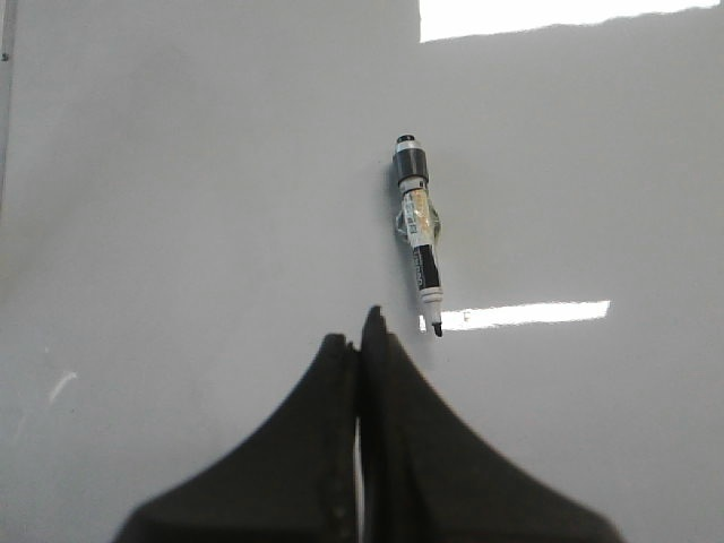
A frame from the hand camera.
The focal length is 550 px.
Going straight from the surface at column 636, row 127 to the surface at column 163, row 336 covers 0.356 m.
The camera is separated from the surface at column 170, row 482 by 0.356 m.
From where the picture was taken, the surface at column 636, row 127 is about 0.391 m away.
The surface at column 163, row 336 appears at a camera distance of 0.375 m.
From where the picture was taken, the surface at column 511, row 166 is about 0.390 m away.
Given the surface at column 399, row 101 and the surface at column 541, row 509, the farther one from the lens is the surface at column 399, row 101.
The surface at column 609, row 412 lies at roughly 0.351 m from the camera.
